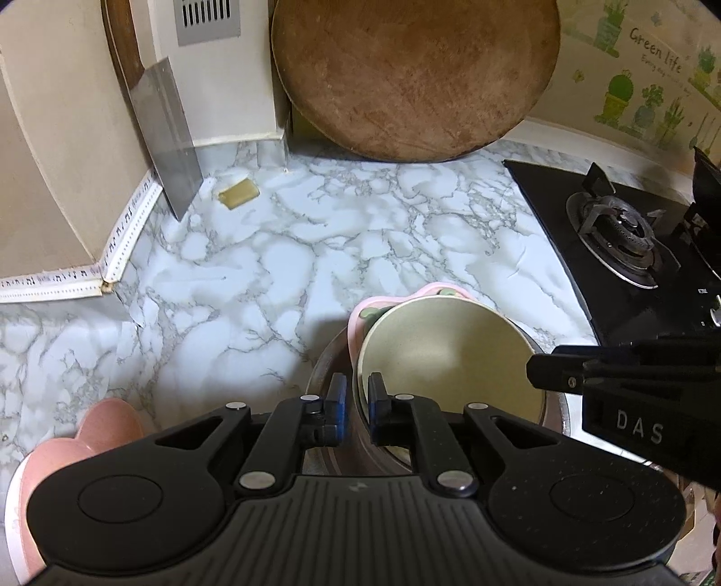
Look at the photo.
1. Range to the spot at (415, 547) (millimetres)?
42 millimetres
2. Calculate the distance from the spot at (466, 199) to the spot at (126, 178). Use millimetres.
428 millimetres
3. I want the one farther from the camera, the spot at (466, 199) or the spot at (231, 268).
the spot at (466, 199)
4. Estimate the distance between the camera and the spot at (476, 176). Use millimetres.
478 millimetres
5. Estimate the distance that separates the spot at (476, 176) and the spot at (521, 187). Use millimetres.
75 millimetres
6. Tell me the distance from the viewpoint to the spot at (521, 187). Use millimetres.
468 millimetres
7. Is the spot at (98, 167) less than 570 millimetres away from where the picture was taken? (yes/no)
yes
